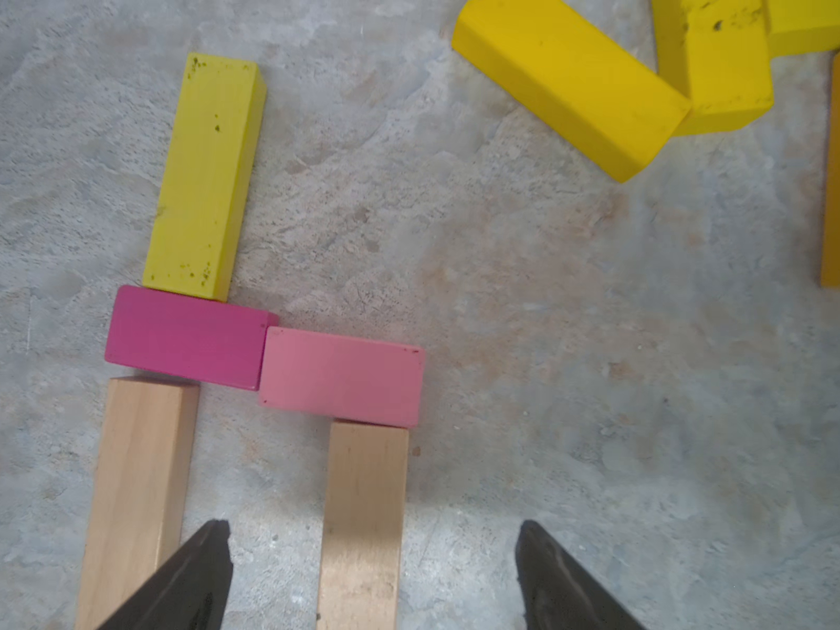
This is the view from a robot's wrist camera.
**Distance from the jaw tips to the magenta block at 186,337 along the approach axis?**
About 60 millimeters.

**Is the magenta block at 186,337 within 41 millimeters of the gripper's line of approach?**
No.

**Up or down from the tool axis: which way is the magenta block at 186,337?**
Up.

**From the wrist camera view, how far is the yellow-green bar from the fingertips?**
About 135 millimeters.

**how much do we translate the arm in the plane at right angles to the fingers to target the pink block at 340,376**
Left 12 millimeters, up 14 millimeters.

